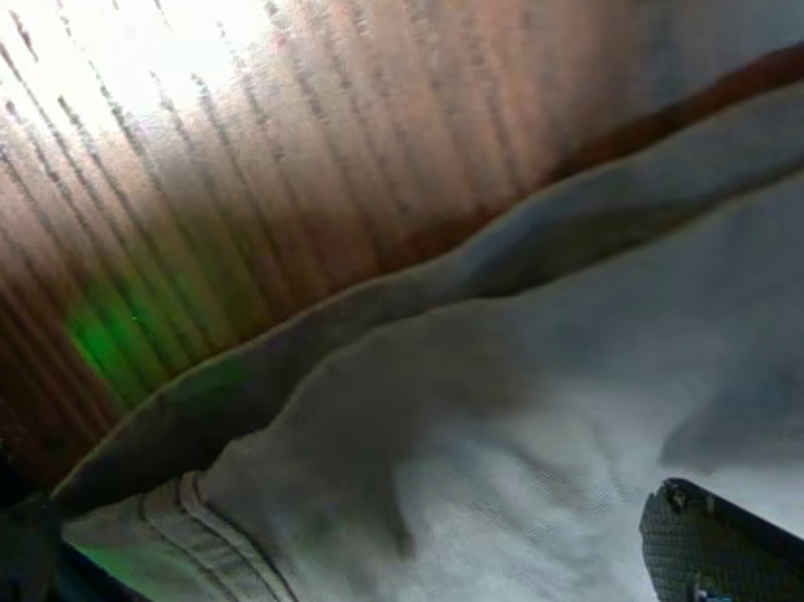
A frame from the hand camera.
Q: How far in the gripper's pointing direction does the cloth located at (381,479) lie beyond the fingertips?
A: 12 millimeters.
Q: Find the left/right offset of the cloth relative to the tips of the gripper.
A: 6 millimeters to the right.
